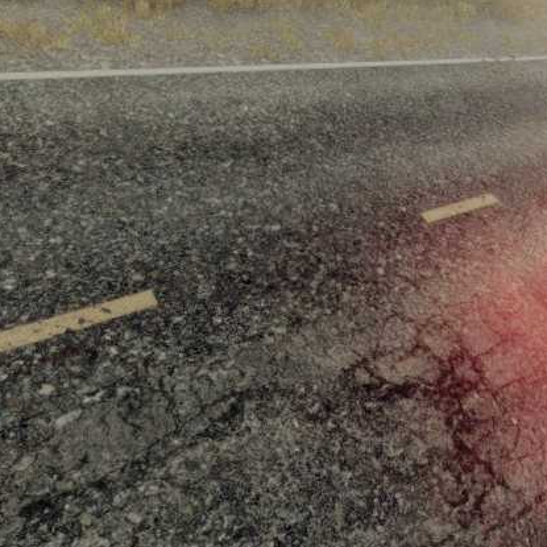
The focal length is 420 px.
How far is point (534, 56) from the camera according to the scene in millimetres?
10499

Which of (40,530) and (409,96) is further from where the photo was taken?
(409,96)

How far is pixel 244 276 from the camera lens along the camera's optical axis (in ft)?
13.8

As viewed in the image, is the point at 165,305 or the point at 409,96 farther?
the point at 409,96

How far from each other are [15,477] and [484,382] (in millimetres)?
4034

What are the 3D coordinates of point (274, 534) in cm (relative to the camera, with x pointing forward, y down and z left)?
(288, 189, -1)

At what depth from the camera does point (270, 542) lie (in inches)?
112

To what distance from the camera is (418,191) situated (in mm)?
5710

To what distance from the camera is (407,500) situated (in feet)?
10.5

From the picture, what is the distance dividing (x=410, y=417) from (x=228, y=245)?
8.03 ft

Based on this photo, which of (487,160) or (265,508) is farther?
(487,160)

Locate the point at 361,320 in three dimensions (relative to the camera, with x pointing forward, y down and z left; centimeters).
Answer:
(417, 49, -91)

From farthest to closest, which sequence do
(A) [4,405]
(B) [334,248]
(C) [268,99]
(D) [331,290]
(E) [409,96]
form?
(E) [409,96] > (C) [268,99] > (B) [334,248] > (D) [331,290] > (A) [4,405]

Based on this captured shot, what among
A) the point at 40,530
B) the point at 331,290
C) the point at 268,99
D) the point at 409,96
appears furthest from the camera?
the point at 409,96

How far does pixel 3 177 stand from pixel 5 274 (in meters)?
1.21

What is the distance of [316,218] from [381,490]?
299 centimetres

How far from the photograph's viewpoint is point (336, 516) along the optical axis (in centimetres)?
303

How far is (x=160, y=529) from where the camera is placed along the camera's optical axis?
9.12 feet

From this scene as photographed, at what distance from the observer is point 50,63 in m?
6.12

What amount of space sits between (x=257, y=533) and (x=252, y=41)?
7.66 metres

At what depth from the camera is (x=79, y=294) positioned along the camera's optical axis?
3.75m

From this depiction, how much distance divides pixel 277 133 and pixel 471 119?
3.83m

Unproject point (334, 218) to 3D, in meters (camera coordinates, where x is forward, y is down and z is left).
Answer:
(5.02, -0.63, -0.74)
